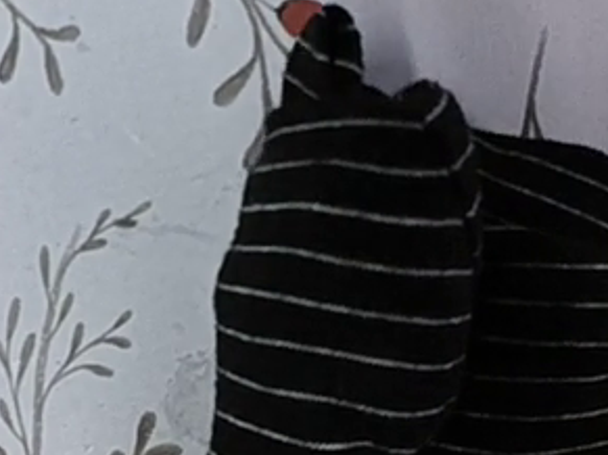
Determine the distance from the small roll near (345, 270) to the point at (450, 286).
1.2 centimetres
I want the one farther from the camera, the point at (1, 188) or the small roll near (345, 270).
the point at (1, 188)
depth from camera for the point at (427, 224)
7.7 centimetres
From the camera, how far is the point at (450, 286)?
7.7 centimetres
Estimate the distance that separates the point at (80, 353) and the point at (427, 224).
5.7 centimetres
